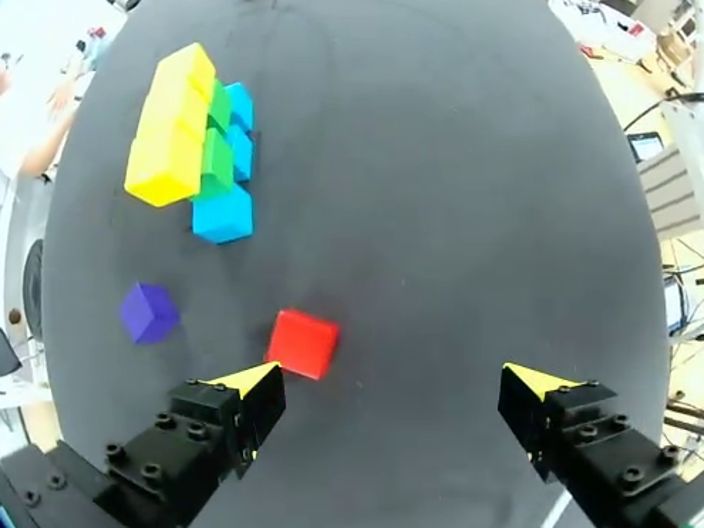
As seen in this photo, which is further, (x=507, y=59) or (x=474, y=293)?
(x=507, y=59)

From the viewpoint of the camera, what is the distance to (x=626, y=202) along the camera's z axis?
0.558 ft

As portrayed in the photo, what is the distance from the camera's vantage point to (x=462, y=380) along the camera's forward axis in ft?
0.56

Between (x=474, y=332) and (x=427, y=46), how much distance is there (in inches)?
9.46

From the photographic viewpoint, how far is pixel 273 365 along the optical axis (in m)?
0.10

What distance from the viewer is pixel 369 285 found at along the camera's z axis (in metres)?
0.18

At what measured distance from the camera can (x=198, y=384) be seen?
0.08 m

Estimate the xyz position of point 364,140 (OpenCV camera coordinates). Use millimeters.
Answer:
(7, -87, 199)

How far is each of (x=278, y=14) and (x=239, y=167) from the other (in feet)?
0.69

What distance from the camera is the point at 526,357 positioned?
0.544 ft

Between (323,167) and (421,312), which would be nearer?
(421,312)

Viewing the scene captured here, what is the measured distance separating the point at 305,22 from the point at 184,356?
1.049ft

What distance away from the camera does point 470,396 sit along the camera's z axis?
167 mm

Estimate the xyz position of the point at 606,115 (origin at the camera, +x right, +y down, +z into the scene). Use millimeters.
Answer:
(239, -145, 183)

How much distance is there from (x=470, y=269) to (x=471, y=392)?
0.261 feet

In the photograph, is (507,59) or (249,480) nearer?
(249,480)

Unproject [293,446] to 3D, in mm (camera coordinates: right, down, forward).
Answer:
(-43, 122, 174)

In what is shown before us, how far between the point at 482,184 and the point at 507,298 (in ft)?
0.26

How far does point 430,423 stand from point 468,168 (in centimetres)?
17.3

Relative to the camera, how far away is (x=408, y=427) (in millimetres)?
168

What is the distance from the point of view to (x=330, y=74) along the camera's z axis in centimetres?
21.2
